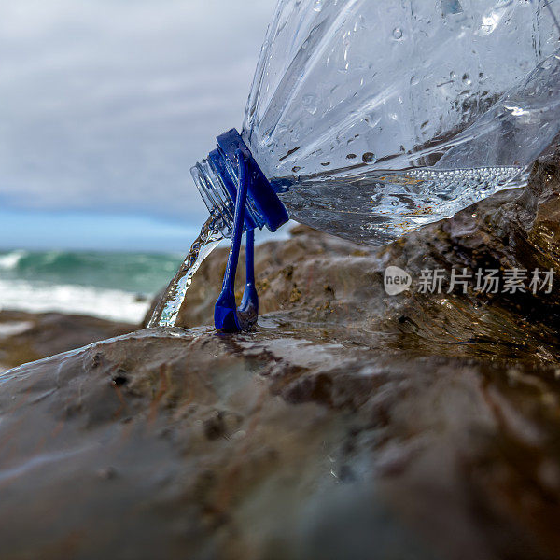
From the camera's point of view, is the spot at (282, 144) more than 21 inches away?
Nope

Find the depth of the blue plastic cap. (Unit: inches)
8.5

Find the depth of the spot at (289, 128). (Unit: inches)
9.5

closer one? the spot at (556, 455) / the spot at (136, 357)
spot at (556, 455)

